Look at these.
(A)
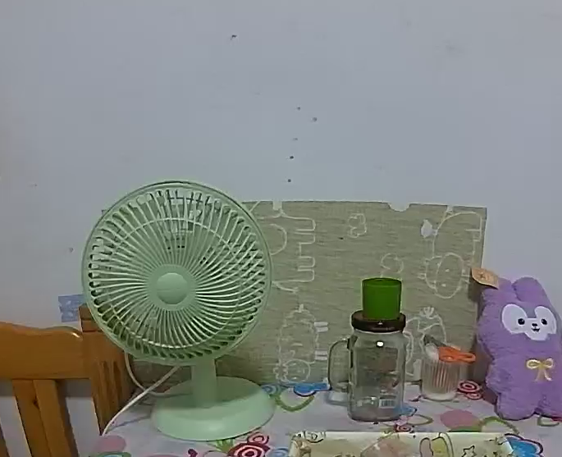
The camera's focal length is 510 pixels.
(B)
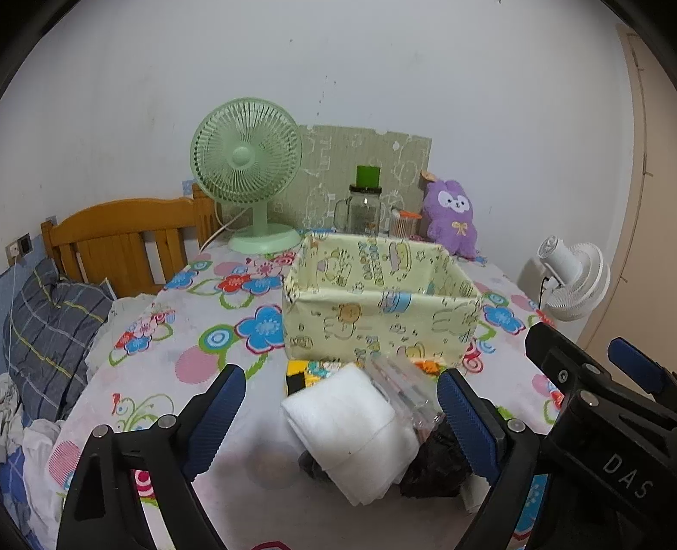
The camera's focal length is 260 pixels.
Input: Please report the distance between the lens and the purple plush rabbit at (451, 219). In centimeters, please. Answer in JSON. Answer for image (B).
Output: {"value_cm": 58.8}
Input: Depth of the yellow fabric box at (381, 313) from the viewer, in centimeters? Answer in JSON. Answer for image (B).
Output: {"value_cm": 23.6}
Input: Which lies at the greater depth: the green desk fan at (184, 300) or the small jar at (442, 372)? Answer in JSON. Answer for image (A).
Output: {"value": "small jar"}
